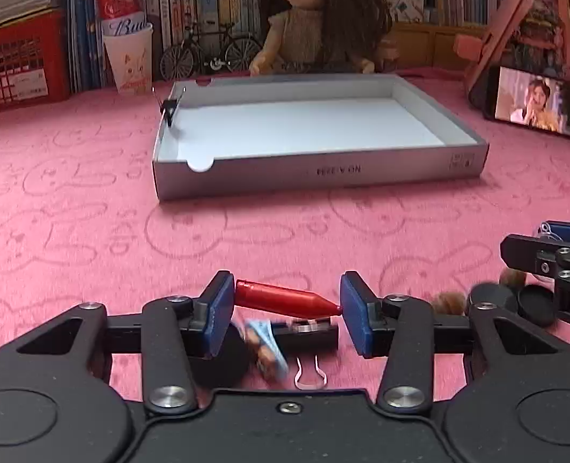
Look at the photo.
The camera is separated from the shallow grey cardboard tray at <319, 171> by 32 centimeters.
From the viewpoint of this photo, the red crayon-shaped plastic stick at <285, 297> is 15 centimeters away.
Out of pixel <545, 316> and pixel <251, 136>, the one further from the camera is pixel <251, 136>.
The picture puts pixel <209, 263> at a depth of 26 centimeters.
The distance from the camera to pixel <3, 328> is 20 centimeters.
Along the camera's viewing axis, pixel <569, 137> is 45 centimeters out.
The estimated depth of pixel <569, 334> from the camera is 20 centimeters.
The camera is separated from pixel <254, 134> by 42 centimeters.
